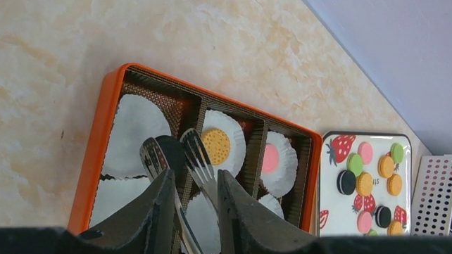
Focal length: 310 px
Query: teleop check: sideways distance from claw to the orange box seen at (91, 170)? Measure in centimeters. Reply in plain English.
Result: The left/right gap between the gripper fingers and the orange box seen at (91, 170) measures 10.0 centimeters left.
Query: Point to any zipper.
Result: I can't find the zipper in this picture.
Query: How long is a straight line from the fingertips to the orange cookie seen at (216, 146)? Measure in centimeters. Reply in plain English.
Result: Right now, the orange cookie seen at (216, 146) is 25.5 centimeters from the gripper tips.
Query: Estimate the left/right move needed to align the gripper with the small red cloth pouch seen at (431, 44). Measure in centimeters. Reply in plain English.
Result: I can't tell, because I don't see any small red cloth pouch.
